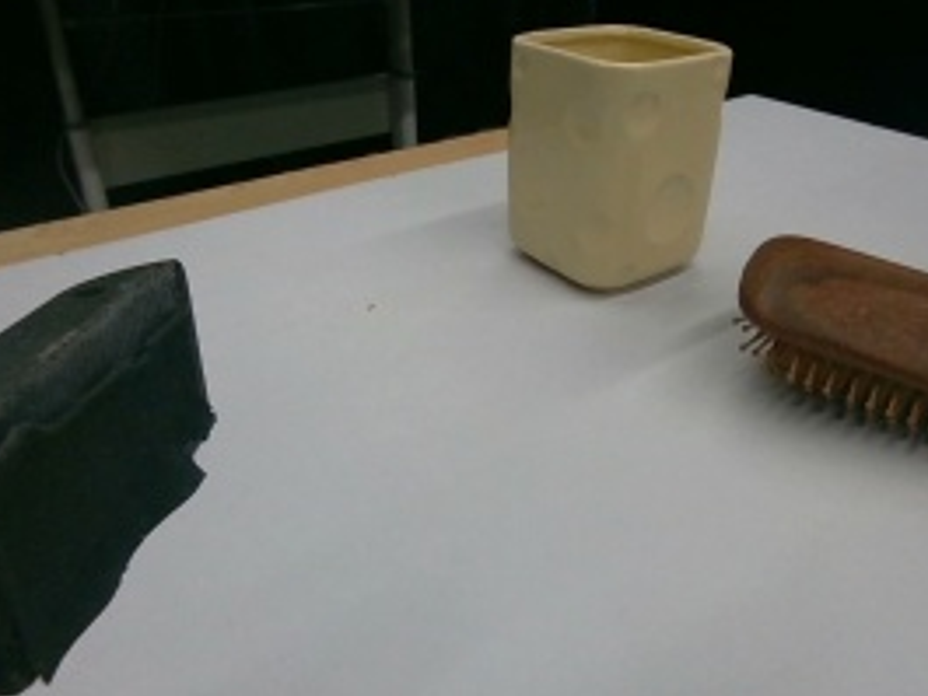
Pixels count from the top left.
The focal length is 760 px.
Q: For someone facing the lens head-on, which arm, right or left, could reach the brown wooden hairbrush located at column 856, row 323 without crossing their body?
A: left
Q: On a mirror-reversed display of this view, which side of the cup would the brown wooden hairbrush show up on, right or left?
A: left
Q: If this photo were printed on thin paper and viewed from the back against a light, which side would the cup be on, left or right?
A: left
